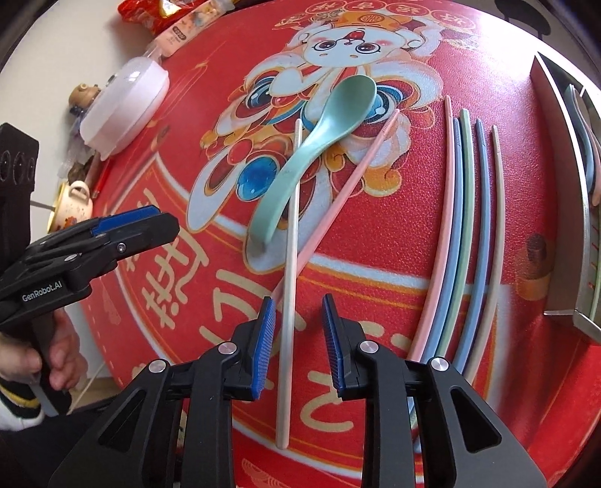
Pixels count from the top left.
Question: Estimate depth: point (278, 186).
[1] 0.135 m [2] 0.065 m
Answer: [1]

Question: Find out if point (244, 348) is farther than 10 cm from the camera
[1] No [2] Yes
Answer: [1]

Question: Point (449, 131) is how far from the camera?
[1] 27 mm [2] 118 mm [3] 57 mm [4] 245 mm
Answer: [2]

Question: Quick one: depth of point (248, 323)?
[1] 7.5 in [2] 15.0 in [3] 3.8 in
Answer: [3]

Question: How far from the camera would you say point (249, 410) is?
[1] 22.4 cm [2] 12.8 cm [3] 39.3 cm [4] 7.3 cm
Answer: [2]

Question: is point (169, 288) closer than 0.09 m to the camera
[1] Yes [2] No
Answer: [2]

